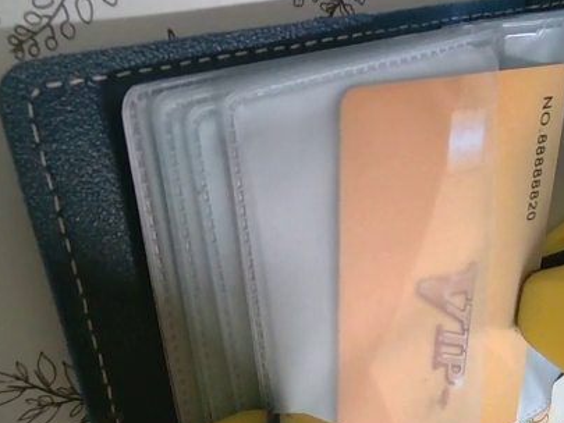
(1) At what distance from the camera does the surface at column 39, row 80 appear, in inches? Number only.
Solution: 2.7
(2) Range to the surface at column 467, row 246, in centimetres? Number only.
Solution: 10.6
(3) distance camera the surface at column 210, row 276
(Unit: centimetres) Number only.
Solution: 7.7
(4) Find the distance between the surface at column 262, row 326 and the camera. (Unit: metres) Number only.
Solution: 0.084
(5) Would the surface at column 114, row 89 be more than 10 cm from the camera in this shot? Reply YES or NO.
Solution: NO
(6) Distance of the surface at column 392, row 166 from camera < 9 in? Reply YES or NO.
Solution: YES
